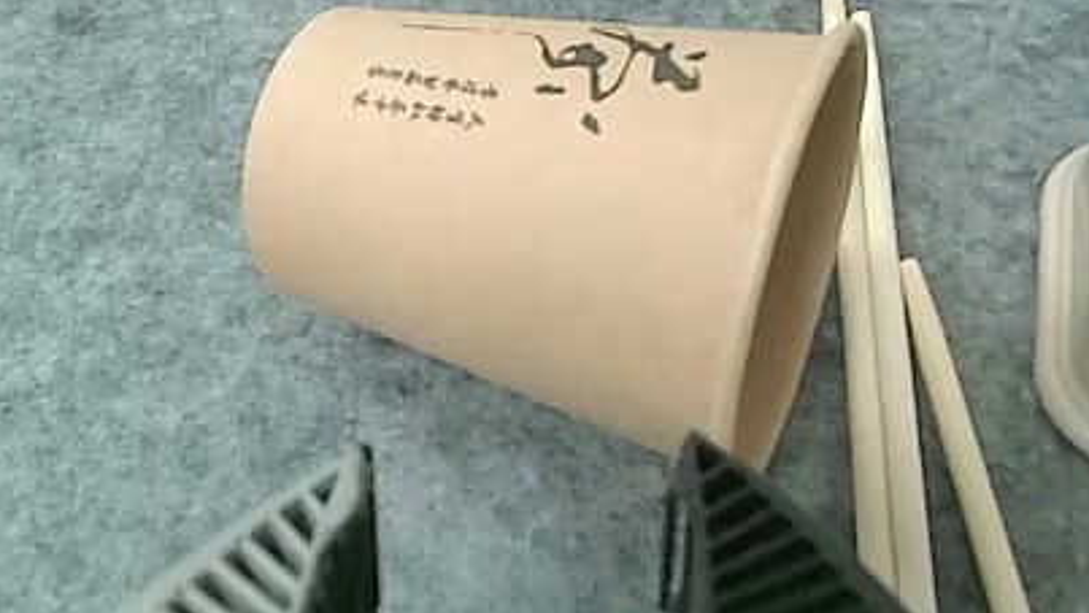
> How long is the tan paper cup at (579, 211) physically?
about 4 inches
